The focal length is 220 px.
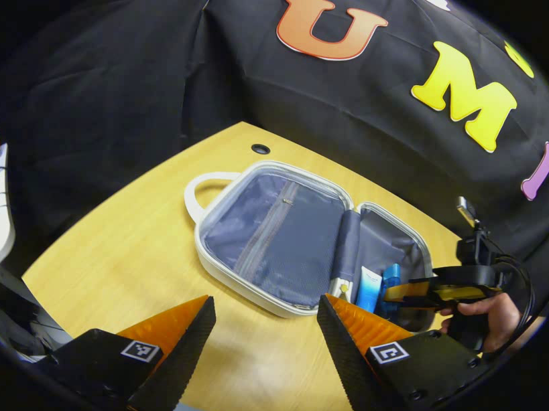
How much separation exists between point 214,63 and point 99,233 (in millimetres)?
624

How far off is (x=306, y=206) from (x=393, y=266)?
220 millimetres

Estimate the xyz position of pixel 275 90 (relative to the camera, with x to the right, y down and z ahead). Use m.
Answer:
(0.004, -0.390, 0.552)

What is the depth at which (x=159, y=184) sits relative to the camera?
0.343m

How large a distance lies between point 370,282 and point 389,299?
0.054 metres

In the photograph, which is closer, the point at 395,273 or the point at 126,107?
the point at 395,273

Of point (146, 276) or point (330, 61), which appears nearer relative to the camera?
point (146, 276)

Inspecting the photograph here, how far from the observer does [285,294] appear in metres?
0.234

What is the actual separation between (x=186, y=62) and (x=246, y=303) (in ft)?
2.382

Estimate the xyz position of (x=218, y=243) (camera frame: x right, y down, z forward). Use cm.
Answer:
(-7.0, 5.4, 25.8)

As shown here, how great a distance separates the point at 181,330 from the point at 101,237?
25.6cm

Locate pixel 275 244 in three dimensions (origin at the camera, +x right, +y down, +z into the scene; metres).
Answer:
(0.002, 0.061, 0.288)

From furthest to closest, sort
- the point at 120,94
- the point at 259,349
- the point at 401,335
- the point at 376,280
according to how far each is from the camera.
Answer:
the point at 120,94 > the point at 376,280 > the point at 259,349 > the point at 401,335

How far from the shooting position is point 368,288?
31.5cm

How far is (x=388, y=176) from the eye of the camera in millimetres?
611

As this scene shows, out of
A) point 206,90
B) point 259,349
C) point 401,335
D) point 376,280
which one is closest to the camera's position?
point 401,335

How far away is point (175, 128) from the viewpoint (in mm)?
621

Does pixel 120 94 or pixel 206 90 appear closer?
pixel 120 94

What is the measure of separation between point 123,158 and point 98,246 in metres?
0.490

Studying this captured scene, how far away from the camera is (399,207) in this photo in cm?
59.6

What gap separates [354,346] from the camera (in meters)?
0.075

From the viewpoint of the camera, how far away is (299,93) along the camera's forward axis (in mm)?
538

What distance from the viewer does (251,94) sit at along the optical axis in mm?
581
